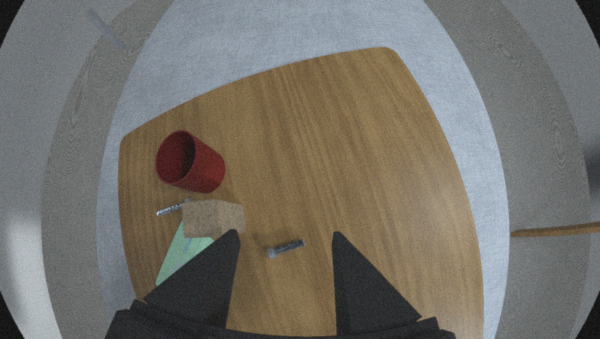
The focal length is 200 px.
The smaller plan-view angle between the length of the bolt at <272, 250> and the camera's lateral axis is 20°.
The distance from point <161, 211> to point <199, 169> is 7.7 centimetres.
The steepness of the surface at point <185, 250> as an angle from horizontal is 0°.
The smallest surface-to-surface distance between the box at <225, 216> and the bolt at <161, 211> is 2.2 centimetres.
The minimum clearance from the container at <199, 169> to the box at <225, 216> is 1.5 centimetres.
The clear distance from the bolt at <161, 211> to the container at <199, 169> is 0.5 centimetres.
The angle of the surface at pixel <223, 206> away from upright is 0°.
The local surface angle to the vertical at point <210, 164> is 0°.
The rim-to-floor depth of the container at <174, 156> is 4.0 centimetres.
